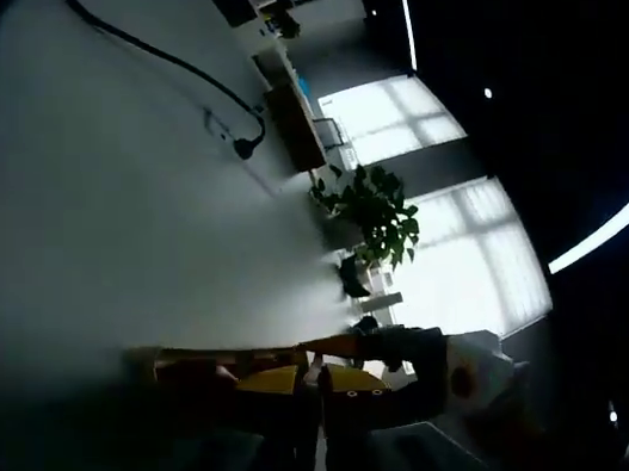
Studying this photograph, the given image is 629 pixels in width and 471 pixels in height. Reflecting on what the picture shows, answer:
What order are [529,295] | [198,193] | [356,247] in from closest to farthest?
[198,193] < [356,247] < [529,295]

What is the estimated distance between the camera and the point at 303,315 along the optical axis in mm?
421

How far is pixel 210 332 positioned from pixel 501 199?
327.7 cm

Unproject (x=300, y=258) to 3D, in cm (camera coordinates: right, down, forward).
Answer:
(-3.0, 4.6, 51.7)

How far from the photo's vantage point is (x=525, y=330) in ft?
6.165

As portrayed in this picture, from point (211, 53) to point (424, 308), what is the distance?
2.650m

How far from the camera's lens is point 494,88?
2.096 metres

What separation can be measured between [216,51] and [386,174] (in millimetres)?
731

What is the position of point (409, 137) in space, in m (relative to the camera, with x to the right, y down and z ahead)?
(1.280, -1.346, 3.088)

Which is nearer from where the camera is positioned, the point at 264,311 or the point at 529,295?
the point at 264,311

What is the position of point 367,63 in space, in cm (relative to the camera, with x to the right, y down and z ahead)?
(93.1, -318.5, 381.2)

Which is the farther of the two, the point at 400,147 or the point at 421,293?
the point at 400,147

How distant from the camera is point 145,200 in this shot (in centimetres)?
16.9

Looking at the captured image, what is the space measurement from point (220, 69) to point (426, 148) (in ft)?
10.095

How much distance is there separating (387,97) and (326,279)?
12.314ft

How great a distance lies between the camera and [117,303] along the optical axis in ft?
0.387

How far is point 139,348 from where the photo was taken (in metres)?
0.120

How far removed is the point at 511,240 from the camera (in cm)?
226.2

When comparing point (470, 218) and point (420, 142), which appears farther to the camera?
point (420, 142)

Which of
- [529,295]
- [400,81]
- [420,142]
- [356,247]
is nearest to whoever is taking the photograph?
[356,247]

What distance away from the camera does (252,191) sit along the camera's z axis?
15.46 inches

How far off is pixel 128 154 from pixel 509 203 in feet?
11.027

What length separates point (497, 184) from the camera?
248.7cm
